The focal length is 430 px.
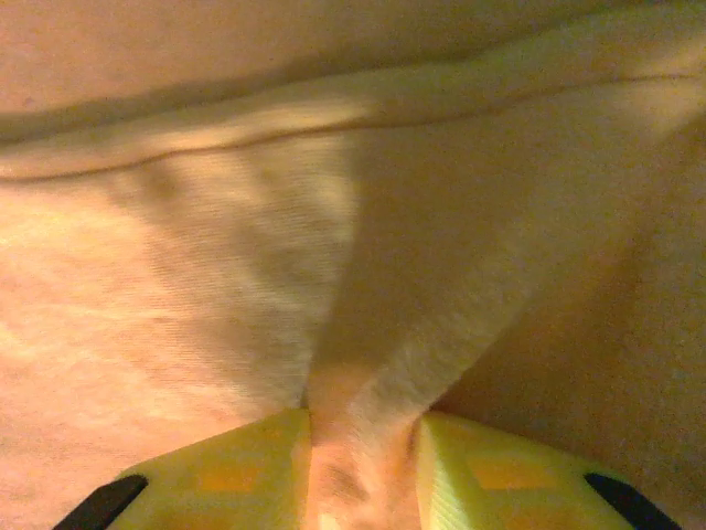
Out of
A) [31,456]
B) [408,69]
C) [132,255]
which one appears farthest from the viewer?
[31,456]

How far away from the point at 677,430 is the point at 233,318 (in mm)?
89

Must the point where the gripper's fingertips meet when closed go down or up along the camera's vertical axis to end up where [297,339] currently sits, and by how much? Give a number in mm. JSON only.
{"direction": "up", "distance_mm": 21}

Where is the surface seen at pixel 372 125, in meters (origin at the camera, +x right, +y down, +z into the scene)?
(0.003, -0.021, 0.062)

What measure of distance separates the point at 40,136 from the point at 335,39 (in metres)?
0.053

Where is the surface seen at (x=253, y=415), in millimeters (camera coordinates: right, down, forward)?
(-23, 33, 96)

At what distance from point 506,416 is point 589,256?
3.7cm

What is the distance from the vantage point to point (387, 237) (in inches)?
2.75

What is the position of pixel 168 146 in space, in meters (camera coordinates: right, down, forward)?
(-0.030, -0.019, 0.068)

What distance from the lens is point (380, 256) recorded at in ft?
0.235

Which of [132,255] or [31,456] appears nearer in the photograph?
[132,255]

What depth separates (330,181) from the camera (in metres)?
0.067

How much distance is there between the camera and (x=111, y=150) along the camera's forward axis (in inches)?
2.75

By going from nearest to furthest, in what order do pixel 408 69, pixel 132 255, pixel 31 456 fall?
pixel 408 69 < pixel 132 255 < pixel 31 456

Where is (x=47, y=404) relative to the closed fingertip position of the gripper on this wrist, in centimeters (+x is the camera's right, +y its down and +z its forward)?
(-7.4, -0.2, 0.8)

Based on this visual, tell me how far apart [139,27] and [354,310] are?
0.055 metres

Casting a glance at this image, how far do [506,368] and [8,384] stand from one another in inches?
4.35

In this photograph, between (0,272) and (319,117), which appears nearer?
(319,117)

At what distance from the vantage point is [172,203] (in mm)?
73

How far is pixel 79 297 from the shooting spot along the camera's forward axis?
0.281 ft

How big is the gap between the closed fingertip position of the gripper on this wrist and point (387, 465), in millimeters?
11

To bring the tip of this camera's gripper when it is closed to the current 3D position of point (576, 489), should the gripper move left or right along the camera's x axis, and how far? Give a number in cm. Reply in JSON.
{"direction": "right", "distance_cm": 2.9}

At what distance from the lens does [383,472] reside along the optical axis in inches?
3.78

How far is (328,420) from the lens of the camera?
0.093 m

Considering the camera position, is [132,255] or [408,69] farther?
[132,255]

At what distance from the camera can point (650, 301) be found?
0.231 ft

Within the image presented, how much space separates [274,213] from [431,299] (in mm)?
30
